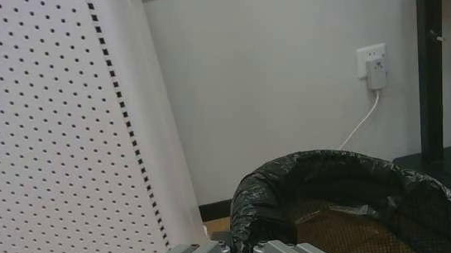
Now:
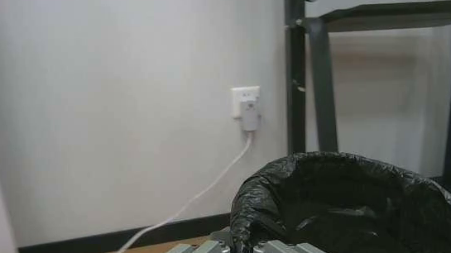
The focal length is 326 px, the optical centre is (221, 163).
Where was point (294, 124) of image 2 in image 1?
[429, 76]
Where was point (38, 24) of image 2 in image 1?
[184, 17]
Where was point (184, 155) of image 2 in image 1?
[314, 118]
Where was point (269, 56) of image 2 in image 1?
[395, 11]
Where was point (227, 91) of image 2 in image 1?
[352, 53]
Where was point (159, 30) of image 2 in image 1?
[286, 4]
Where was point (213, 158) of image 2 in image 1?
[341, 119]
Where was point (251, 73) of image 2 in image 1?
[377, 32]
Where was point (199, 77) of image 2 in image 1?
[324, 43]
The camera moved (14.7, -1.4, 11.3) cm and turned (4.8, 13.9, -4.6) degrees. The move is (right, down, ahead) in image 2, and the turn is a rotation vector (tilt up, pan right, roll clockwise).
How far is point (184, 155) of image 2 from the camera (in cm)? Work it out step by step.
Same point in image 1: (314, 118)
Lens distortion: small
With the camera's turn undone = (314, 118) rotated by (-4.8, -13.9, 4.6) degrees = (234, 151)
Disparity in x = 234 - 184 = 50 px
Pixels from centre = 234 - 221 = 13 px
Depth = (focal length · move right - pixels from centre · move ahead) / disparity = (326 · 14.7 - 13 · 11.3) / 50 = (4792.2 - 146.9) / 50 = 4645.3 / 50 = 92.9 cm
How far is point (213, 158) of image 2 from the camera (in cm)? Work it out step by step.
Same point in image 1: (341, 119)
Lens distortion: small
With the camera's turn undone = (341, 119) rotated by (-4.8, -13.9, 4.6) degrees = (258, 154)
Disparity in x = 258 - 213 = 45 px
Pixels from centre = 258 - 221 = 37 px
Depth = (focal length · move right - pixels from centre · move ahead) / disparity = (326 · 14.7 - 37 · 11.3) / 45 = (4792.2 - 418.1) / 45 = 4374.1 / 45 = 97.2 cm
